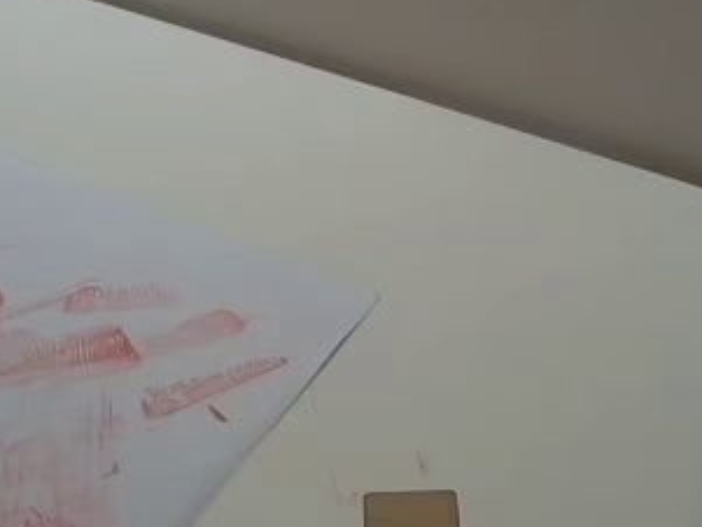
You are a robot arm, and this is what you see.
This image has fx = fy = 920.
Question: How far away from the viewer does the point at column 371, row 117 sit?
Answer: 365 mm

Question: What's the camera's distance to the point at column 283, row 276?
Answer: 291 mm

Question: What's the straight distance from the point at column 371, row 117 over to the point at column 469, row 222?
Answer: 74 mm

